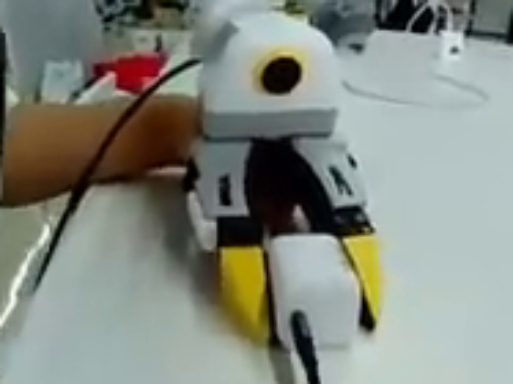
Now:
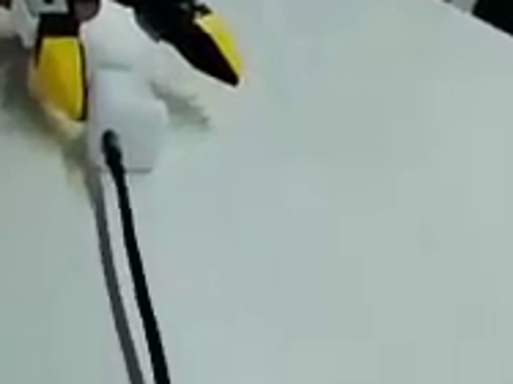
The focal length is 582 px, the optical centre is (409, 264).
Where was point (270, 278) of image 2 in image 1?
out of view
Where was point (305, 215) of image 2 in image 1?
out of view
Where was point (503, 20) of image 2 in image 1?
out of view
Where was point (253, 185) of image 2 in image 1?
out of view
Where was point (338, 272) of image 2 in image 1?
out of view
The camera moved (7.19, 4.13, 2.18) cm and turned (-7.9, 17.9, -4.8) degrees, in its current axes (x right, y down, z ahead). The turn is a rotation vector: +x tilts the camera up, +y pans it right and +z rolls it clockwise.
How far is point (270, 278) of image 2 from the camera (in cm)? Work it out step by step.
Same point in image 1: out of view, so can't triangulate
Estimated depth ≈ 22.6 cm
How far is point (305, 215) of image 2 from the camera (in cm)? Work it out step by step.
Same point in image 1: out of view, so can't triangulate
Estimated depth ≈ 27.5 cm
